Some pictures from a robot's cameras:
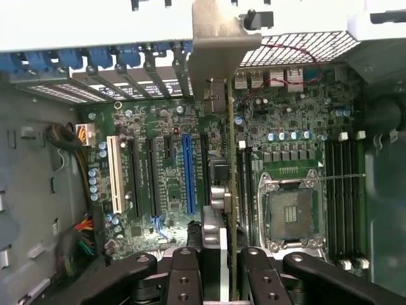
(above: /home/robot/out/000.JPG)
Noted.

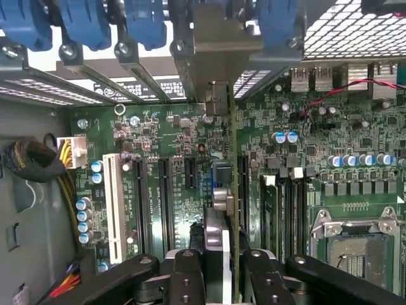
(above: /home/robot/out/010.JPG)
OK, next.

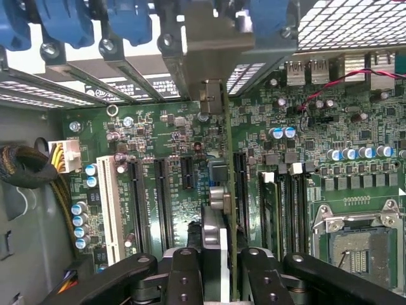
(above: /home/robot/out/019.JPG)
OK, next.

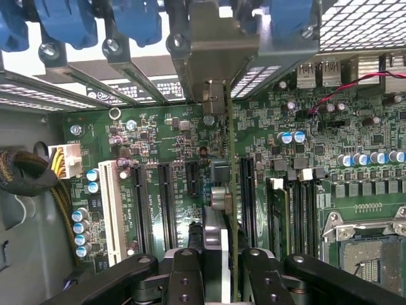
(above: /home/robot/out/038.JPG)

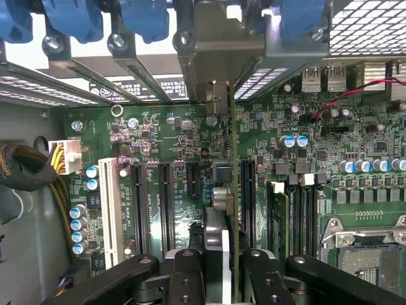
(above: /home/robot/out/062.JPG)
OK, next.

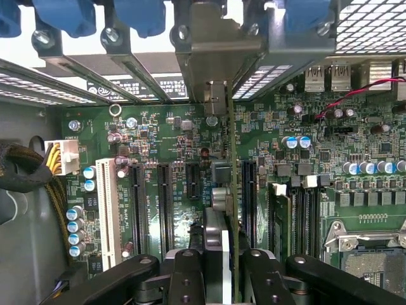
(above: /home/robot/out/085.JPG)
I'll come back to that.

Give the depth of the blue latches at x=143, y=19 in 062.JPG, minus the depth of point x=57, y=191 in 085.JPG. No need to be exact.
-0.11 m
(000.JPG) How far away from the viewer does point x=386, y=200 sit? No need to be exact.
0.26 m
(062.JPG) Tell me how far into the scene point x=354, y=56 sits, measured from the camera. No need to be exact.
0.15 m
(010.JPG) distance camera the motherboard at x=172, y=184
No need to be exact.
0.20 m
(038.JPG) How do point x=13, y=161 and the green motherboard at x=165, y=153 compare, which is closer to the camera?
Point x=13, y=161
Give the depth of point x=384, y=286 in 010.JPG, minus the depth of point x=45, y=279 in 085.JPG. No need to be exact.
0.04 m
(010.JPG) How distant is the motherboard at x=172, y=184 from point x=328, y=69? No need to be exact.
0.15 m
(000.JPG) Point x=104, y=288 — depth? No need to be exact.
0.08 m
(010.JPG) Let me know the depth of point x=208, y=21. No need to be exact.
0.08 m
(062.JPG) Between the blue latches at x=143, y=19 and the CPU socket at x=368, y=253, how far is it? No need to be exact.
0.22 m
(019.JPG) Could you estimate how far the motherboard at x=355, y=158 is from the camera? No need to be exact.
0.20 m
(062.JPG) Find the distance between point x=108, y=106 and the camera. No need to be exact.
0.18 m
